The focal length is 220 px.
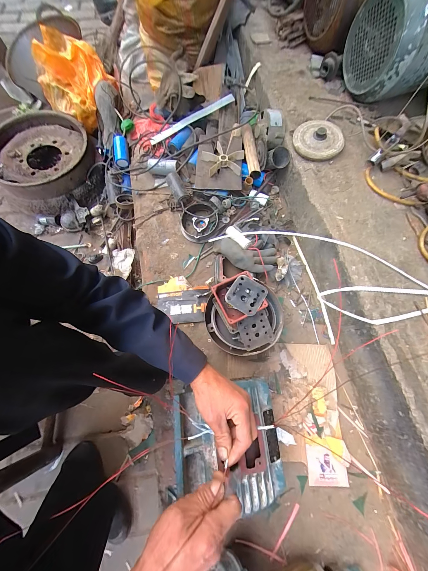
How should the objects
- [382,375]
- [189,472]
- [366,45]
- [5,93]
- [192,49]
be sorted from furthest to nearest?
[5,93], [192,49], [366,45], [382,375], [189,472]

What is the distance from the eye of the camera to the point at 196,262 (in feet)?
2.38

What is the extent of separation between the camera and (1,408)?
195 mm

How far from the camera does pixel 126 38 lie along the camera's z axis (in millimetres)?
1274

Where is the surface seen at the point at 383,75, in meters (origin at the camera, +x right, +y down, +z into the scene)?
(0.447, -0.554, 0.584)

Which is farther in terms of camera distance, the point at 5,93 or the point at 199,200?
the point at 5,93

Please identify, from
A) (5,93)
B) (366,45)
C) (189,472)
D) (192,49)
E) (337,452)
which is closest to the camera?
(189,472)

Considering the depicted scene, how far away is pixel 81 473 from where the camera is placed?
0.56m

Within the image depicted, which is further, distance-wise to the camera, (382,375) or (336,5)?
(336,5)

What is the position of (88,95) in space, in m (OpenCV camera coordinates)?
(-0.553, -0.837, 0.976)

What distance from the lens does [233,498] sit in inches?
11.24

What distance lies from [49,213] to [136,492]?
3.557ft

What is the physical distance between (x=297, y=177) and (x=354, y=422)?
0.70 meters

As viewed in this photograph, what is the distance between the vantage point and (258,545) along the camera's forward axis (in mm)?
473

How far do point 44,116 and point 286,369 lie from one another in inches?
59.07

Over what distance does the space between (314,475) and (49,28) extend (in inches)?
76.99

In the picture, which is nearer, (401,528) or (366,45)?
(401,528)

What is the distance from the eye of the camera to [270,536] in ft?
1.57

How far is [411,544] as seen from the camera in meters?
0.47

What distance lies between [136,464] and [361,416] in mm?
649

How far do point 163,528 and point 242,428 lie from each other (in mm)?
141

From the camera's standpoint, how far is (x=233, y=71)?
101.8 cm

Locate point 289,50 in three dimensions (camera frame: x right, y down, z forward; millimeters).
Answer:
(292, -908, 854)
